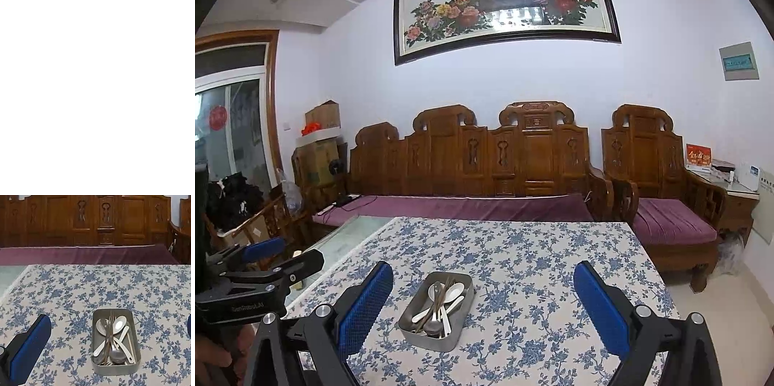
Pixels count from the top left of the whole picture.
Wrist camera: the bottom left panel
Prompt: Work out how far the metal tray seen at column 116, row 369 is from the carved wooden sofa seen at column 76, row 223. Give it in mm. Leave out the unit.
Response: 1339

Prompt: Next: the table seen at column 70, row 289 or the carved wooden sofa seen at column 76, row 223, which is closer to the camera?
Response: table

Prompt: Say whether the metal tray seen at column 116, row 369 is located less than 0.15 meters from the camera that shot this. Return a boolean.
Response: false

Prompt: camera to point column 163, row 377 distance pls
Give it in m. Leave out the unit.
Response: 0.375

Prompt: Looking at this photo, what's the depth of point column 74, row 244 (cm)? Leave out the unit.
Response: 150.0

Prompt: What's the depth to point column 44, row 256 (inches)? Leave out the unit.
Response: 51.6

